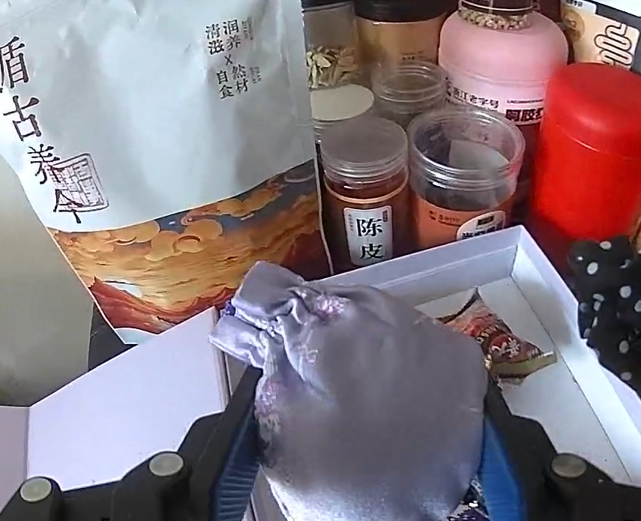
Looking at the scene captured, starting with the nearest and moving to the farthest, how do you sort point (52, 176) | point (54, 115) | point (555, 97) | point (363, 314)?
point (363, 314), point (54, 115), point (52, 176), point (555, 97)

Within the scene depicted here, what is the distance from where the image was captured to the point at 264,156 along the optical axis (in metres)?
0.254

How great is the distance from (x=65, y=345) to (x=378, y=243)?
22.40 inches

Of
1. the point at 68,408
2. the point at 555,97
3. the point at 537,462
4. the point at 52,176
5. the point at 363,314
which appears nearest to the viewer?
the point at 537,462

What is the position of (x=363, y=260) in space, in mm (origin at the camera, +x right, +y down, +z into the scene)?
(33, 0, 354)

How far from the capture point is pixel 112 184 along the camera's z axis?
0.777ft

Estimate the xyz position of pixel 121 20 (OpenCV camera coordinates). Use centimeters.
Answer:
(-10.0, -11.5, 18.8)

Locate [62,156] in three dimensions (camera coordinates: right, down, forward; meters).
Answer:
(-0.143, -0.055, 0.221)

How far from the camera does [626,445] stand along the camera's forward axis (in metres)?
0.230

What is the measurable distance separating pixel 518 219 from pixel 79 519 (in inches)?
15.48

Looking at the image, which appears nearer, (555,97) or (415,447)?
(415,447)

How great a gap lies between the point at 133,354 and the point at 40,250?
314 mm

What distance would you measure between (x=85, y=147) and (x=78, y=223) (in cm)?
5.4

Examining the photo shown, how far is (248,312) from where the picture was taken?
116mm

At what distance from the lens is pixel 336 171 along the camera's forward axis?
0.982 feet

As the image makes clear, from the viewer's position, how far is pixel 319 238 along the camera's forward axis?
0.326 meters

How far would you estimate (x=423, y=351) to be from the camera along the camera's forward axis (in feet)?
0.341

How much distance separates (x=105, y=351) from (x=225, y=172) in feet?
0.724

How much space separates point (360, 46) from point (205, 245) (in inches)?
8.73

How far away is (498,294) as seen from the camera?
343 mm

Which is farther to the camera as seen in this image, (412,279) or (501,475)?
(412,279)

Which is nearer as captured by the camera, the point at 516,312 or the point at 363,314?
the point at 363,314

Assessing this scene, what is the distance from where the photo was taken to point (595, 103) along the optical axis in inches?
9.91
